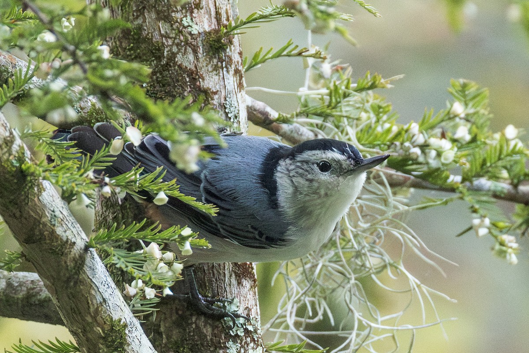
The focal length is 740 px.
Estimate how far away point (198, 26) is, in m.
0.32
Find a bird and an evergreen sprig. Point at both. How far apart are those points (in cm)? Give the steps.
Bird: pixel (247, 191), depth ≈ 31.3 cm
Evergreen sprig: pixel (157, 186), depth ≈ 23.2 cm
Gap across the image ≈ 2.7 cm
Depth gap = 31.3 - 23.2 = 8.1 cm
Total distance = sqrt(gap across the image^2 + depth gap^2) = sqrt(2.7^2 + 8.1^2) = 8.5 cm
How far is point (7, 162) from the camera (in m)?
0.21
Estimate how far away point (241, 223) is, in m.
0.31
